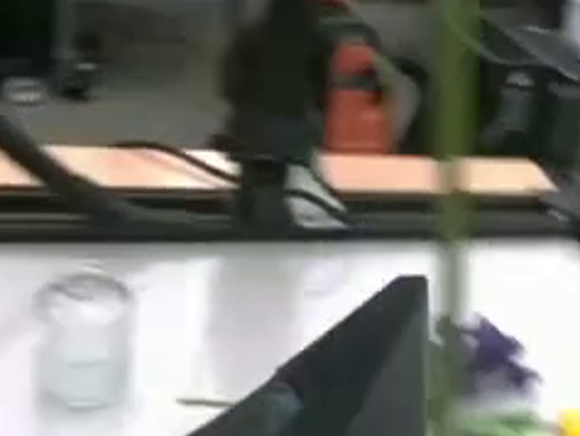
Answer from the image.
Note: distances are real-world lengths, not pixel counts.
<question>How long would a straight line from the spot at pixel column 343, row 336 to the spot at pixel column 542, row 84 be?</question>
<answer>around 2.49 m</answer>
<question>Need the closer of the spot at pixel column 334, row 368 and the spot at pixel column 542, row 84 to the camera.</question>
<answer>the spot at pixel column 334, row 368</answer>
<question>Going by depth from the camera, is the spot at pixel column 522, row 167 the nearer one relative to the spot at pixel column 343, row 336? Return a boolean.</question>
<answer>false</answer>
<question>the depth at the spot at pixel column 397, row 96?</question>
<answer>around 2.62 m</answer>
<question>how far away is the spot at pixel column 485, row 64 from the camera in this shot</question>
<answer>around 2.40 m</answer>
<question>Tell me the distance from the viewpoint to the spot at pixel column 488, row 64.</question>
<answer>around 2.39 m</answer>
